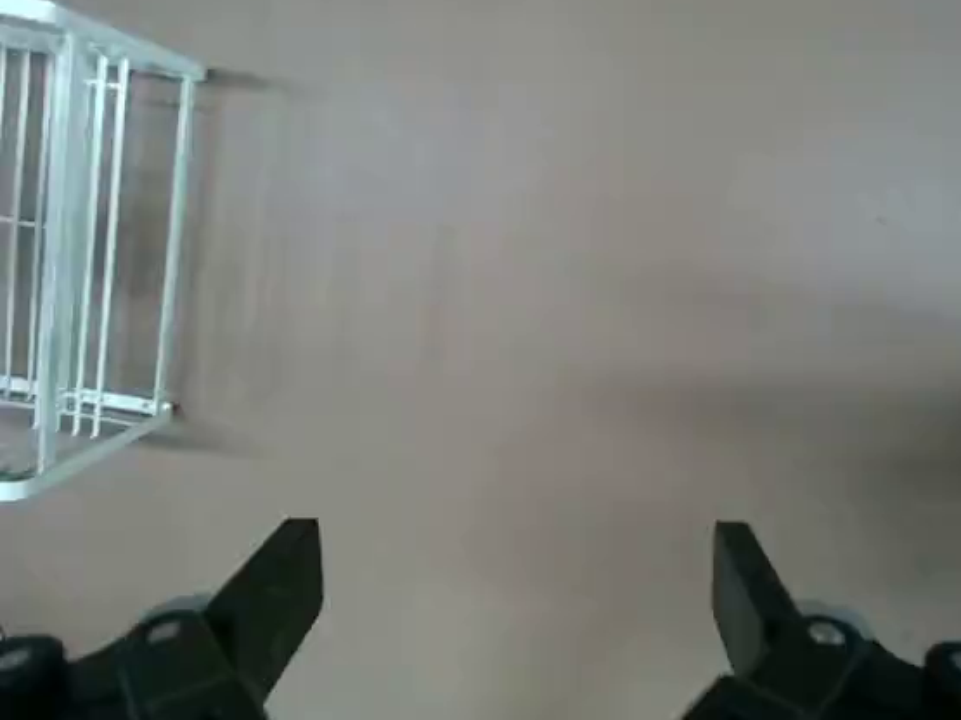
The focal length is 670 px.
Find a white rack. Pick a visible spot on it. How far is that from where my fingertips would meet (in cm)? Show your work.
Where the fingertips would meet: at (521, 532), depth ≈ 15.6 cm
White rack: at (75, 113), depth ≈ 42.4 cm
Ahead = object depth - fingertip depth = 42.4 - 15.6 = 26.8 cm
Right of the fingertips ≈ -29.9 cm
Down from the fingertips ≈ -17.9 cm
Straight-line distance = √(ahead² + right² + down²) = √(26.8² + (-29.9)² + (-17.9)²) = 44.0 cm
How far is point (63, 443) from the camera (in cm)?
58.1
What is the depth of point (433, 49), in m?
0.567
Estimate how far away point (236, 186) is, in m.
0.581
